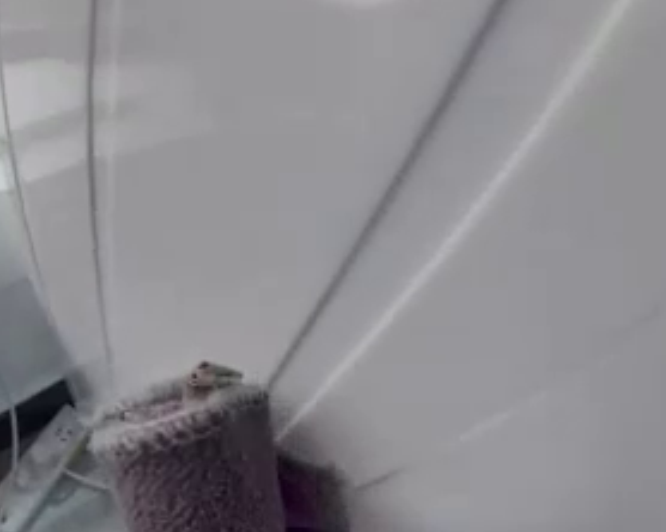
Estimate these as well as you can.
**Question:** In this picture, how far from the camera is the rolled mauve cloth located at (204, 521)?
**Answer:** 2.1 inches

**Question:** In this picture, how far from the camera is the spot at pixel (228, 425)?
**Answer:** 2.4 inches

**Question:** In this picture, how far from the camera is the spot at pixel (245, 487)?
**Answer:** 2.3 inches

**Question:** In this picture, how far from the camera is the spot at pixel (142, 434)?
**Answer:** 2.1 inches

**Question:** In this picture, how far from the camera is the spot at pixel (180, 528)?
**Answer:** 2.0 inches

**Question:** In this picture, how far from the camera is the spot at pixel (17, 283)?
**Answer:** 9.4 inches

